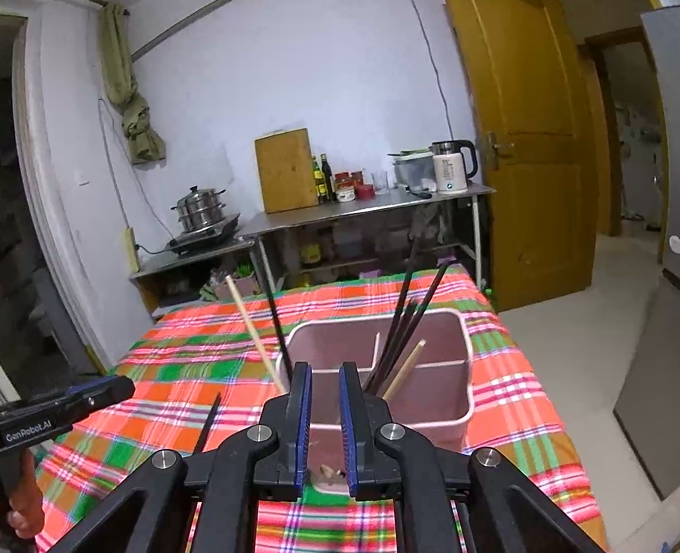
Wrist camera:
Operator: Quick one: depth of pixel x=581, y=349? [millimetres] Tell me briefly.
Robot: The distance between the lens and pixel x=581, y=349 is 1160 mm.
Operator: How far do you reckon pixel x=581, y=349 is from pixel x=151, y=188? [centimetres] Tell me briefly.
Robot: Between pixel x=581, y=349 and pixel x=151, y=188, the distance is 259.1 cm.
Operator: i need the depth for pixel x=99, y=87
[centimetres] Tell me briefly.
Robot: The camera is separated from pixel x=99, y=87 by 107.9 cm.
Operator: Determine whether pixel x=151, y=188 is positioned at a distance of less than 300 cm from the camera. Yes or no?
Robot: Yes.
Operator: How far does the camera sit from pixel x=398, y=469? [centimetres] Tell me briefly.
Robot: The estimated depth of pixel x=398, y=469 from the camera is 6.7 cm.
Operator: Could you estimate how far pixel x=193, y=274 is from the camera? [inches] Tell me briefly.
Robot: Relative to the camera, pixel x=193, y=274 sits at a depth of 60.6 in.
